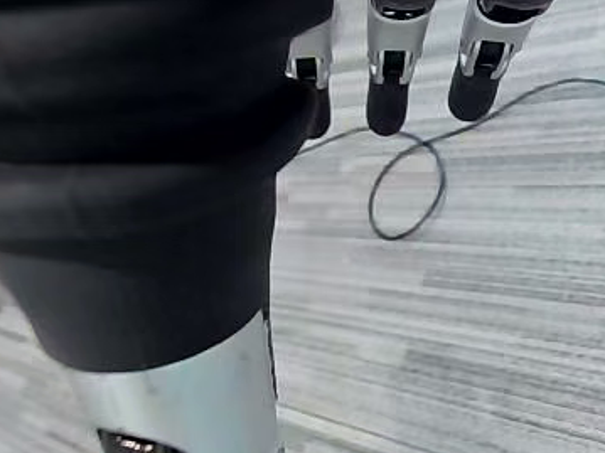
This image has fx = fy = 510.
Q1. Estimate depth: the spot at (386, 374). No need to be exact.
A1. I'd estimate 63 cm.

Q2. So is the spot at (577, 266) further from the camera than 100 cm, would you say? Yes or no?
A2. No.

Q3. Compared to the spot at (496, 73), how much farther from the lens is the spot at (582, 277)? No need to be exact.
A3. 40 cm, approximately.

